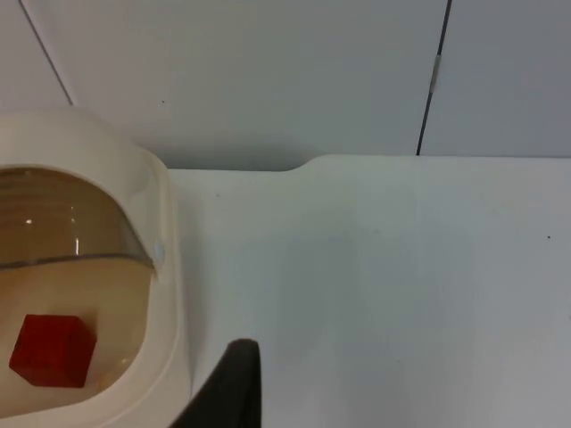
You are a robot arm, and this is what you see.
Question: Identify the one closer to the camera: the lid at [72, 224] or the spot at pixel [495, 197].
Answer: The lid at [72, 224] is nearer.

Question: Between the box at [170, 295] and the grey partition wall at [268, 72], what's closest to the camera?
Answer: The box.

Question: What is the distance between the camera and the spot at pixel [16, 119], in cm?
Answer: 36.0 centimetres, roughly.

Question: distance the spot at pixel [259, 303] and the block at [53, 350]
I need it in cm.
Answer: Straight line: 19.3 centimetres.

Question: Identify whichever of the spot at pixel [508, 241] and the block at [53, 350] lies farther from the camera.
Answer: The spot at pixel [508, 241] is farther.

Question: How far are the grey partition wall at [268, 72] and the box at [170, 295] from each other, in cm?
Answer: The distance is about 27.4 centimetres.

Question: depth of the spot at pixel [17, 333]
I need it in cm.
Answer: It's about 54.8 centimetres away.

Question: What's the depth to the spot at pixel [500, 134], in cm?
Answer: Its depth is about 61.5 centimetres.

